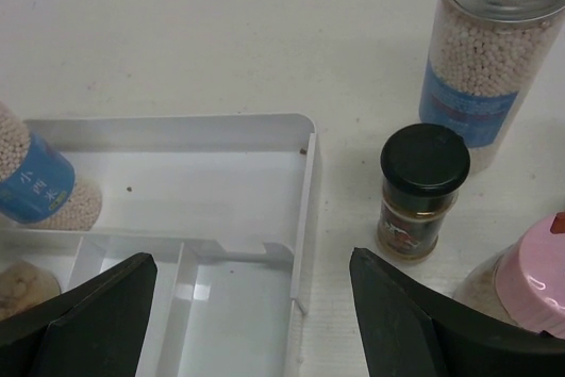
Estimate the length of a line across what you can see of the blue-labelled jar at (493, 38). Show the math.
Physical size ≈ 6.0 cm
Edge pixels: (437, 9), (542, 64)
Size in the image = sqrt((542 - 437)^2 + (64 - 9)^2) = 119 px
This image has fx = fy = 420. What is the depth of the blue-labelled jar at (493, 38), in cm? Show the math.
Distance from the camera = focal length * physical size / size in the image = 420 * 6.0 / 119 = 21.2 cm
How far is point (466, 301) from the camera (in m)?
0.237
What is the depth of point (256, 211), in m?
0.320
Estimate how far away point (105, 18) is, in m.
0.473
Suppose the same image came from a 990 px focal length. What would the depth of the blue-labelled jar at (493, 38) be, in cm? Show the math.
Distance from the camera = focal length * physical size / size in the image = 990 * 6.0 / 119 = 49.9 cm
